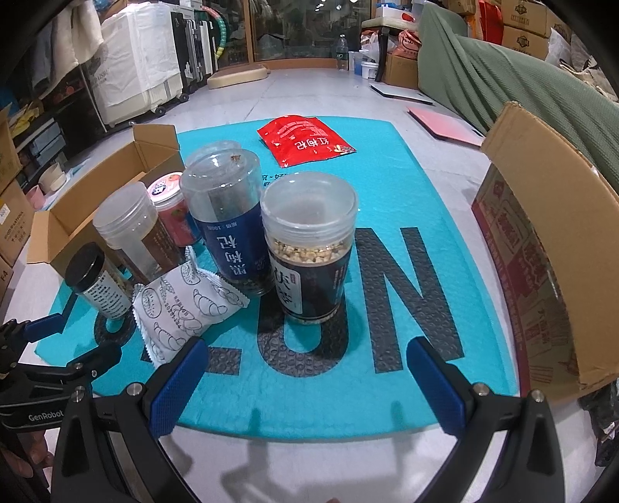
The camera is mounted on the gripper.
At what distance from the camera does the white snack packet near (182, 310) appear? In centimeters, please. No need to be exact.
18 centimeters
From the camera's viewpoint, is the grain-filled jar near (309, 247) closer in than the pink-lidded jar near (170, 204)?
Yes
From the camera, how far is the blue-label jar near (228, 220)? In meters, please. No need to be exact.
0.15 meters
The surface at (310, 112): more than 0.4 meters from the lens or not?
Yes
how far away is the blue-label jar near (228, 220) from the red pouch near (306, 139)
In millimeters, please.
313 millimeters
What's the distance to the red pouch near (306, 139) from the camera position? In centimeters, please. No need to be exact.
39 centimeters
